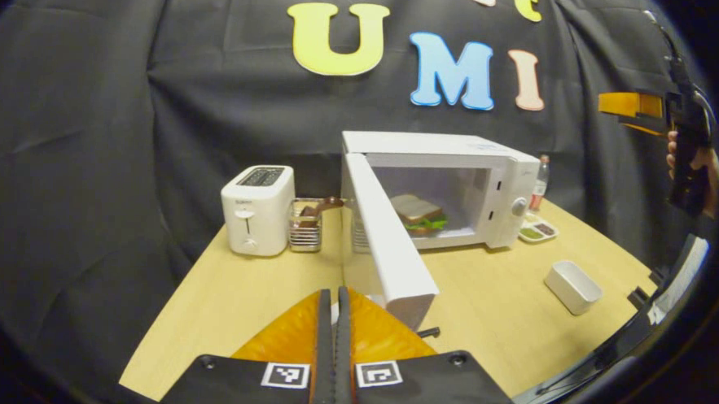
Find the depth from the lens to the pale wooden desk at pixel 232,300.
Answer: The z-distance from the camera to the pale wooden desk at pixel 232,300 is 410 millimetres.
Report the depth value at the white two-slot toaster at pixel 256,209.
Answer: Measured from the camera, the white two-slot toaster at pixel 256,209 is 497 millimetres away.
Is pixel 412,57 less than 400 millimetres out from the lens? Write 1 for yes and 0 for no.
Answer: 0
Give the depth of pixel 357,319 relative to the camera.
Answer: In camera coordinates, pixel 357,319 has a depth of 112 millimetres.
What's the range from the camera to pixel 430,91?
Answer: Pixel 430,91 has a depth from the camera of 811 millimetres.
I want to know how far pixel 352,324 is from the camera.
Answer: Pixel 352,324 appears at a camera distance of 108 millimetres.
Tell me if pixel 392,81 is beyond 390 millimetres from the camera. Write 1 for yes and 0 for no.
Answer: 1
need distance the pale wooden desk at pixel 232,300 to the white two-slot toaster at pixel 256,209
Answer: The actual distance between the pale wooden desk at pixel 232,300 and the white two-slot toaster at pixel 256,209 is close to 214 millimetres.
